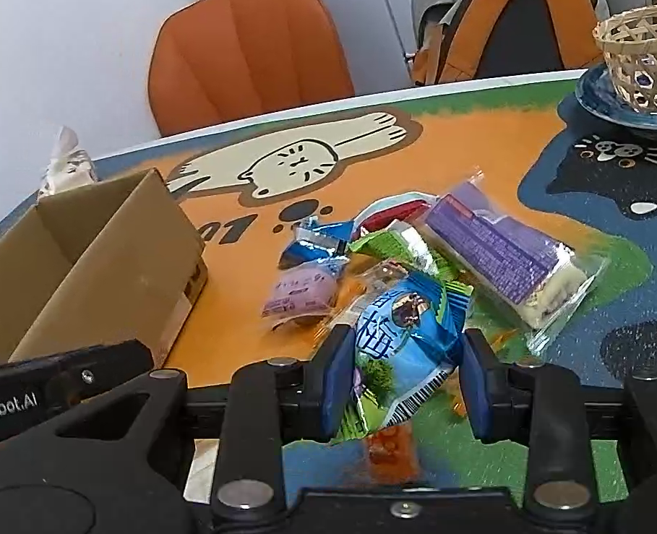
> Quick one: depth of pixel (67,42)?
a: 214.6 centimeters
b: 99.0 centimeters
b
> Now determine: pixel (486,185) or pixel (632,448), which is farther from the camera?
a: pixel (632,448)
b: pixel (486,185)
b
> Report the depth value at pixel (317,244).
a: 20.0 centimeters
b: 36.8 centimeters
c: 67.7 centimeters
b
> How far away from the viewer does pixel (274,187) sit?
a: 12.6 centimeters
b: 25.5 centimeters
c: 6.2 centimeters
d: 51.7 centimeters
d
> What distance separates pixel (206,95) from the camera?
a: 73.8 centimeters
b: 121.7 centimeters
b
> 200 centimeters — is pixel (262,87) closer than that to the camera?
a: No
b: Yes
b
